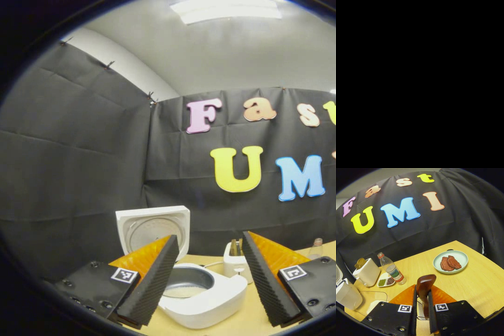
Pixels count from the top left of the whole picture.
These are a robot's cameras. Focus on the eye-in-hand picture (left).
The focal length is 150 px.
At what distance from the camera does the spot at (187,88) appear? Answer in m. 2.805 m
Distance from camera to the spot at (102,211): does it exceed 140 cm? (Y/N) N
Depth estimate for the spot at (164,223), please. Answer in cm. 45.5 cm
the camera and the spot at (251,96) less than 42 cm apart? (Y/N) N
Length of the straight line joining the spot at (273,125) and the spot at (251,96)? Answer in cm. 37.9 cm
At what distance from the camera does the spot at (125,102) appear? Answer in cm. 109.6 cm
